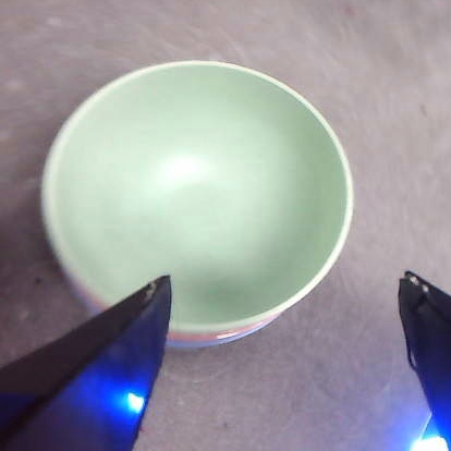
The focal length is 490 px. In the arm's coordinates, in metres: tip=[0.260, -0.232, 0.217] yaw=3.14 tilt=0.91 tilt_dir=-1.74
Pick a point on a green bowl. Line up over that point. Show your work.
Green bowl: pixel (197, 190)
Spot straight below the gripper: (218, 403)
Gap right in the image ≈ -0.026 m
Gap up in the image ≈ 0.132 m
Image right, in the arm's axes = (cos(yaw), sin(yaw)) = (cos(3.14), sin(3.14)) = (-1.000, 0.002)
Image up, in the arm's axes = (-sin(yaw), cos(yaw)) = (-0.002, -1.000)
Move = gap right · image right + gap up · image up = -0.026 · (-1.000, 0.002) + 0.132 · (-0.002, -1.000) = (0.026, -0.132) m
Target = tip + move = (0.260, -0.232) + (0.026, -0.132) = (0.286, -0.364) m
Distance to move = √(0.026² + (-0.132)²) = 0.135 m
Lined up already (within 0.02 m)? 0.135 ≥ 0.02, so no
